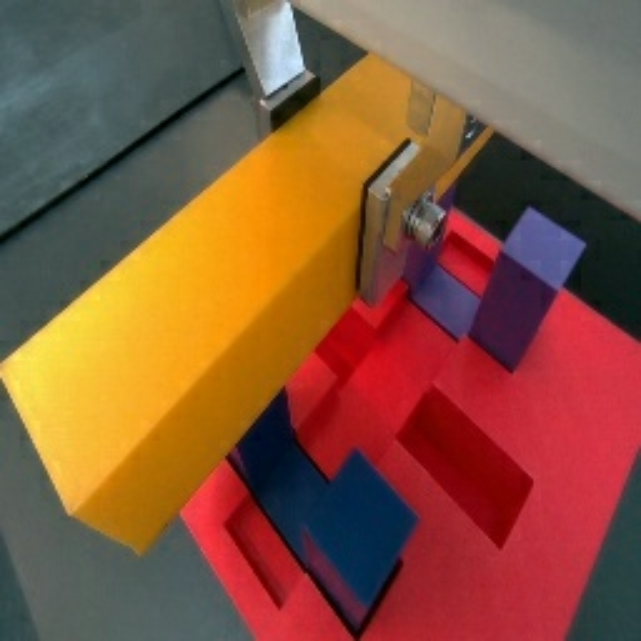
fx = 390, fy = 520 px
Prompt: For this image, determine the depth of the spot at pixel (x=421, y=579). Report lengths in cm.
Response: Close to 17.7 centimetres.

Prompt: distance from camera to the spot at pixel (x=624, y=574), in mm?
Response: The camera is 221 millimetres from the spot at pixel (x=624, y=574).

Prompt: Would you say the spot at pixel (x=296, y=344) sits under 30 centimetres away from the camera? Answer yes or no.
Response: Yes.

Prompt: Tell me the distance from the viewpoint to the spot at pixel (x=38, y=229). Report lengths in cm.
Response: Depth: 36.4 centimetres.

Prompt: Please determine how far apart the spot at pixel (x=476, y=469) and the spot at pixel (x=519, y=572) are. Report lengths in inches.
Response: The distance is about 2.2 inches.

